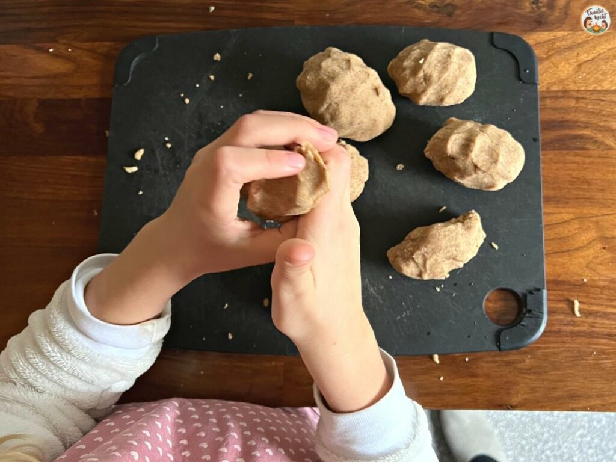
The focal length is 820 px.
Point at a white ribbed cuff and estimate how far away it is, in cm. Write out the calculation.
Position in the image: (103, 328)
Opposite edges: (71, 280), (151, 343)
Apparent size = √((151 − 71)² + (343 − 280)²) = 102 px
Physical size ≈ 7.2 cm
Depth = focal length × physical size ÷ apparent size = 820 × 7.2 ÷ 102 = 57.9 cm
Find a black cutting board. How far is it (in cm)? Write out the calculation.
Position in the image: (377, 204)
Opposite edges: (112, 115), (540, 241)
Apparent size = √((540 − 112)² + (241 − 115)²) = 446 px
Physical size ≈ 35.4 cm
Depth = focal length × physical size ÷ apparent size = 820 × 35.4 ÷ 446 = 65.1 cm
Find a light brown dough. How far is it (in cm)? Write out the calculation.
Position in the image: (438, 247)
Opposite edges: (391, 265), (483, 230)
Apparent size = √((483 − 391)² + (265 − 230)²) = 98 px
Physical size ≈ 7.4 cm
Depth = focal length × physical size ÷ apparent size = 820 × 7.4 ÷ 98 = 61.9 cm
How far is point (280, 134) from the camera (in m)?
0.497
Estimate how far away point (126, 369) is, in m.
0.581
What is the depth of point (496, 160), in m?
0.615
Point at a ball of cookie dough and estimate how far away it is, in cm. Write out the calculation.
Position in the image: (346, 95)
Opposite edges: (305, 61), (387, 128)
Apparent size = √((387 − 305)² + (128 − 61)²) = 106 px
Physical size ≈ 8.0 cm
Depth = focal length × physical size ÷ apparent size = 820 × 8.0 ÷ 106 = 61.9 cm
